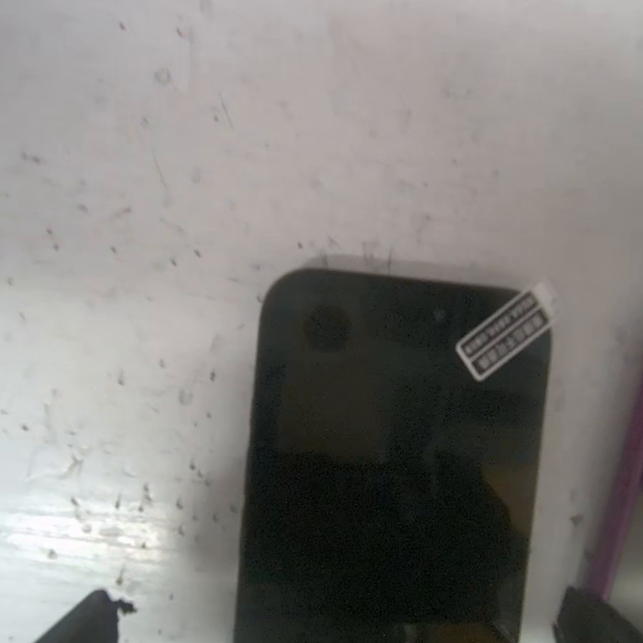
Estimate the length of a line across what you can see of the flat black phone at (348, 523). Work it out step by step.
Real size ~ 7.3 cm
Opposite edges: (243, 513), (529, 540)
Apparent size = sqrt((529 - 243)**2 + (540 - 513)**2) = 287 px
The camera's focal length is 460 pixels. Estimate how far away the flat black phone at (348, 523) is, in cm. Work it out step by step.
Distance = focal length * real size / apparent size = 460 * 7.3 / 287 = 11.7 cm
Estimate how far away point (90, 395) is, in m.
0.12
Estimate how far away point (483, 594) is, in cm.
11.8
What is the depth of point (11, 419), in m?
0.12
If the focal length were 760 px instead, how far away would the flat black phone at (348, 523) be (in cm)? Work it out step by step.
Distance = focal length * real size / apparent size = 760 * 7.3 / 287 = 19.3 cm
